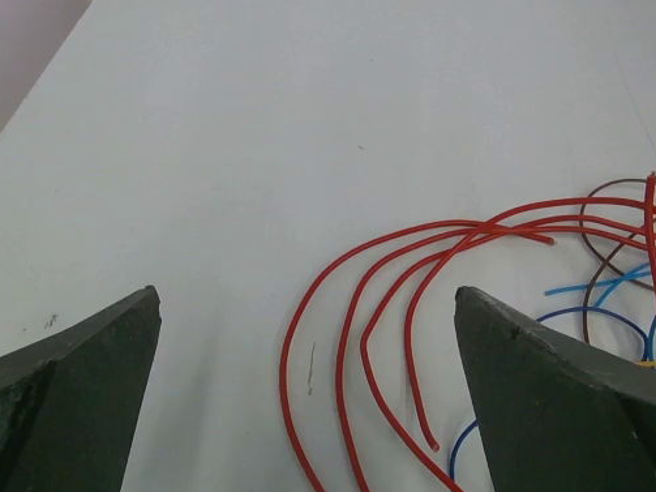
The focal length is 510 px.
Give the depth of the spot at pixel 273,262 relative to the camera. I need it in centimeters. Number only.
=> 27
Which is closest to the camera between the spot at pixel 200,78 and the spot at pixel 611,431?
=> spot at pixel 611,431
Taking depth into account, what's the distance between the spot at pixel 363,78 and the spot at pixel 342,407 in centimeters? Number only.
=> 24
Depth to the spot at pixel 342,407, please. I need it in centimeters. Number only.
=> 22
Distance from camera to the spot at pixel 363,78: does it exceed 80 centimetres? Return a boolean.
=> false
What's the depth of the spot at pixel 134,362 in this frame in centimeters? Number only.
=> 13
Please report the distance between the lens and the spot at pixel 341,136. I need it in centimeters. Number only.
=> 33
For the log: distance between the spot at pixel 273,262 and the spot at pixel 341,136 in centimeters? Number only.
=> 10
